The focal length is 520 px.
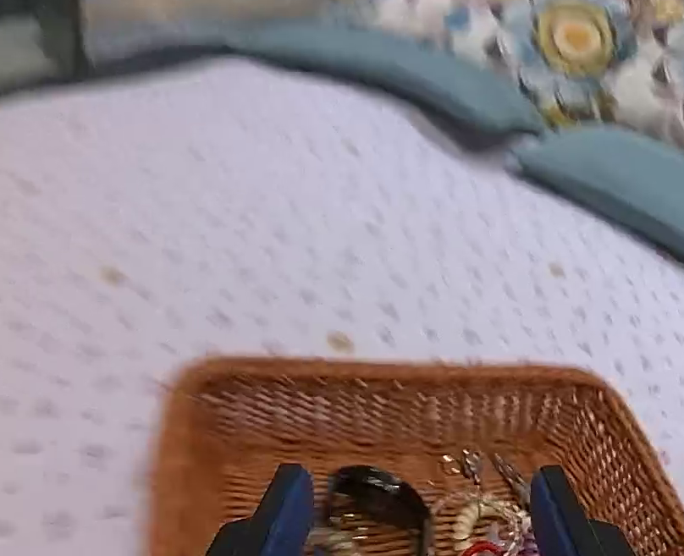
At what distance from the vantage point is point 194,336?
38.5cm

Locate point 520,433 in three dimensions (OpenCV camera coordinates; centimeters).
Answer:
(11.9, 10.5, 32.7)

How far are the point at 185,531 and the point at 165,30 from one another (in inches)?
40.50

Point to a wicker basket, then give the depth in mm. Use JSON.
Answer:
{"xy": [403, 413], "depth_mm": 310}

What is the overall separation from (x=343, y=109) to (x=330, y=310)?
0.52 m

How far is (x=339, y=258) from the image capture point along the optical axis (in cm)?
50.6

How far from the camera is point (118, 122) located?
72.2 cm

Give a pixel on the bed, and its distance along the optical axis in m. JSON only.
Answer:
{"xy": [13, 269], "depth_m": 0.406}

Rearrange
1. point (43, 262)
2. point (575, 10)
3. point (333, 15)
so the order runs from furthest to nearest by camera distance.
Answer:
point (333, 15) → point (575, 10) → point (43, 262)

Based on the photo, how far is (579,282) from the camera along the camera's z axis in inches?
22.18

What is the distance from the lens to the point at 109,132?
0.68m

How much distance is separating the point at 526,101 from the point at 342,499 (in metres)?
0.81

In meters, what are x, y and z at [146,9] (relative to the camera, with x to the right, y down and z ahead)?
(-0.417, -0.554, 0.924)

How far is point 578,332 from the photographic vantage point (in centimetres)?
49.6

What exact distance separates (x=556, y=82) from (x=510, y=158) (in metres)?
0.23

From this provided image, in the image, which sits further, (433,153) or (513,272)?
(433,153)

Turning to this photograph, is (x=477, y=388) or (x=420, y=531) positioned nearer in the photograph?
(x=420, y=531)

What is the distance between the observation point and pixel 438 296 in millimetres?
486

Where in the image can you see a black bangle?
(382, 523)

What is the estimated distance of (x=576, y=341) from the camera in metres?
0.49
